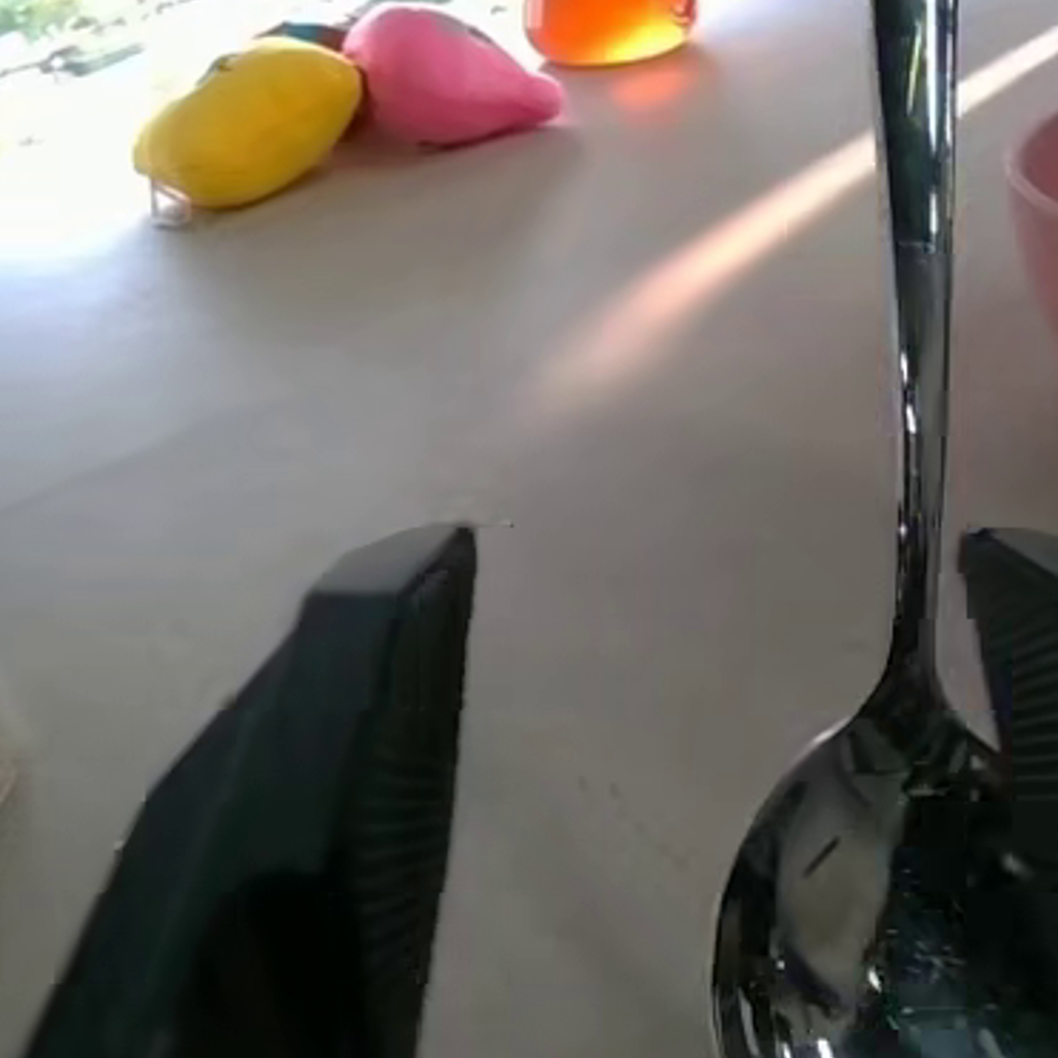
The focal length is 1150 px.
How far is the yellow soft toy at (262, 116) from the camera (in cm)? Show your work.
True span ≈ 8.9 cm
Edge pixels: (174, 194), (335, 53)
Apparent span = sqrt((335 - 174)^2 + (194 - 53)^2) = 214 px
Distance from the camera = focal length * true span / apparent span = 1150 * 8.9 / 214 = 47.8 cm
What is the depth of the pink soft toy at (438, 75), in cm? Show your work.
True span ≈ 8.0 cm
Edge pixels: (366, 75), (543, 75)
Apparent span = 543 - 366 = 177 px
Distance from the camera = focal length * true span / apparent span = 1150 * 8.0 / 177 = 52.0 cm
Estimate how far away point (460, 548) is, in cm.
9.4
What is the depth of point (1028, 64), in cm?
50.5
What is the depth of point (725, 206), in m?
0.400
